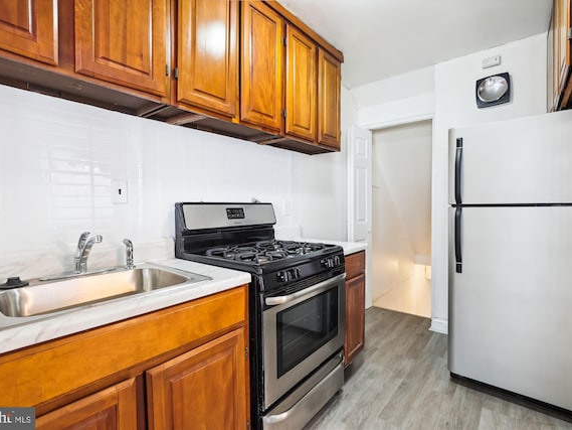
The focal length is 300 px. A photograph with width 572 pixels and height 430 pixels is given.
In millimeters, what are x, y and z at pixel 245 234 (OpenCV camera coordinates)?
(-277, 132, 2078)

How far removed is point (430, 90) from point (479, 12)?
0.99 m

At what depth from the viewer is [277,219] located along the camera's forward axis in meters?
2.48

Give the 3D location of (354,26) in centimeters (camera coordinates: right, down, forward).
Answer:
(50, -137, 220)

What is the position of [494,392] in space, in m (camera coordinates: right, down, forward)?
(1.36, 1.16, 1.96)

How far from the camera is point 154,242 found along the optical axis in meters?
1.62

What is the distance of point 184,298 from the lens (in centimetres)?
105

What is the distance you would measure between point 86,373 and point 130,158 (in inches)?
41.5

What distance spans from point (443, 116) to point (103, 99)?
276 cm

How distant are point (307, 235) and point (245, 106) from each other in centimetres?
143

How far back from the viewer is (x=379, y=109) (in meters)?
3.39

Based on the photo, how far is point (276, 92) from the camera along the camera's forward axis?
1.89m

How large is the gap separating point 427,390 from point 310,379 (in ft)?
3.04

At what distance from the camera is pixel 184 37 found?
1.40 meters

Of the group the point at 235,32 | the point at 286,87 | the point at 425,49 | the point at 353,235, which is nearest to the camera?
the point at 235,32

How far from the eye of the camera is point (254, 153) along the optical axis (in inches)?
88.6

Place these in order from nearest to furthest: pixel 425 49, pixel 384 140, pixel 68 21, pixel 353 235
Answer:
pixel 68 21 → pixel 425 49 → pixel 353 235 → pixel 384 140

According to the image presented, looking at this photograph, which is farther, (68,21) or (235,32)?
(235,32)

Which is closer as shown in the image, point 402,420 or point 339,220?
point 402,420

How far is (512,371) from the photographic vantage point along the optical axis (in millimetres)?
1848

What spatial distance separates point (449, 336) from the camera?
6.82ft

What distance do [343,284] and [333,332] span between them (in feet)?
0.98

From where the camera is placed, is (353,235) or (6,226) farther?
(353,235)
